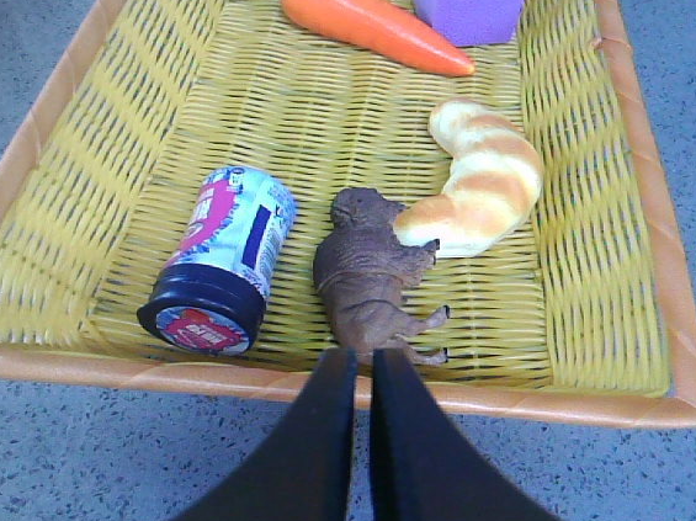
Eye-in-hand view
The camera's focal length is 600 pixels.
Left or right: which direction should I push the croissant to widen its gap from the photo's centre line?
Right.
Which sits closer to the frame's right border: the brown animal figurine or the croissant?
The croissant.
